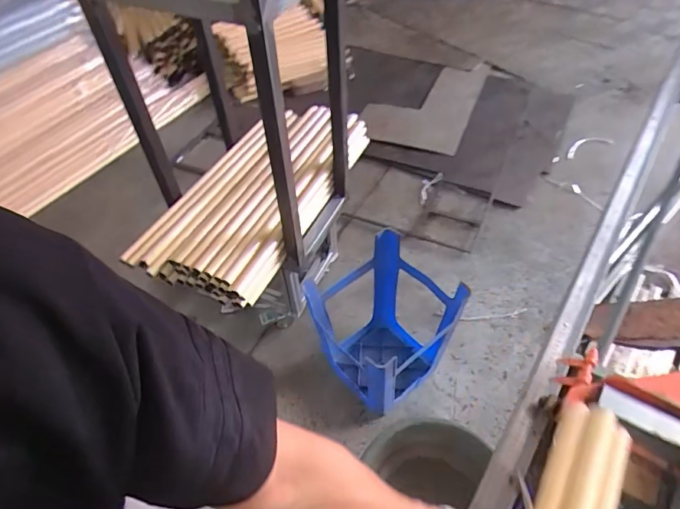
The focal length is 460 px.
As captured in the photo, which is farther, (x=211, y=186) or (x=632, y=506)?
(x=211, y=186)

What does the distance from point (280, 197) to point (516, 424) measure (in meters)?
0.716

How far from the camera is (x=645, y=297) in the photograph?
5.624ft

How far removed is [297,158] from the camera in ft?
6.378

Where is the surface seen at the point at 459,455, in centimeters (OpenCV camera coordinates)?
(33.1, 55.6, 126.4)

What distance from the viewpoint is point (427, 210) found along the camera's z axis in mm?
2011

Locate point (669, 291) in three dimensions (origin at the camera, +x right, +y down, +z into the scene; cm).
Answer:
(123.8, 13.8, 171.9)

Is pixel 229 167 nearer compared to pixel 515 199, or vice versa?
pixel 229 167

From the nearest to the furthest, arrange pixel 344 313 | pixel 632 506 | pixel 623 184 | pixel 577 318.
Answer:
pixel 632 506 < pixel 577 318 < pixel 623 184 < pixel 344 313

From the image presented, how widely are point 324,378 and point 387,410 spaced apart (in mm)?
238

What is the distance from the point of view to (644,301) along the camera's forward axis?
1.700 m

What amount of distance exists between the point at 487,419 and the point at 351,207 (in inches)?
40.92

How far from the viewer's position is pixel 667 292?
172.7 cm

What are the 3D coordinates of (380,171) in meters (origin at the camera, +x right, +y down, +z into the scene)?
(0.191, -0.398, 2.183)

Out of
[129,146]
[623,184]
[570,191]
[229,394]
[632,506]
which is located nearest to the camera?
[229,394]

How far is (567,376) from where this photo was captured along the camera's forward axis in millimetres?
779

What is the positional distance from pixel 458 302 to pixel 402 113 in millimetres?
1652

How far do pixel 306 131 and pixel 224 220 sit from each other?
1.548 ft

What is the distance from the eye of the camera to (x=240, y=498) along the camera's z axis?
0.316 m

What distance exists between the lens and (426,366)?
4.740ft

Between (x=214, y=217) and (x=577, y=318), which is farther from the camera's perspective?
(x=214, y=217)

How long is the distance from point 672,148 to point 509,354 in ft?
2.844

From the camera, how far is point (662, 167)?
1590mm
